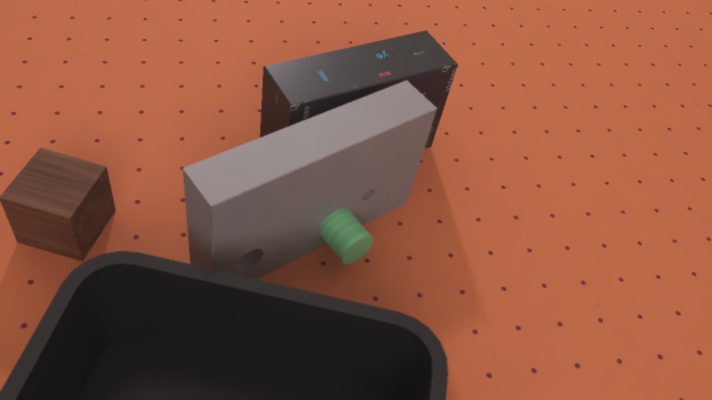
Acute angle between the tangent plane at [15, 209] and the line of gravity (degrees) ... 0°
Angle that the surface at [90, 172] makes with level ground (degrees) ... 0°
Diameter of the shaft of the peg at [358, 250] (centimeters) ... 2 centimeters
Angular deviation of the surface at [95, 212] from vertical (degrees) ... 0°
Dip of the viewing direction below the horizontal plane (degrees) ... 49°
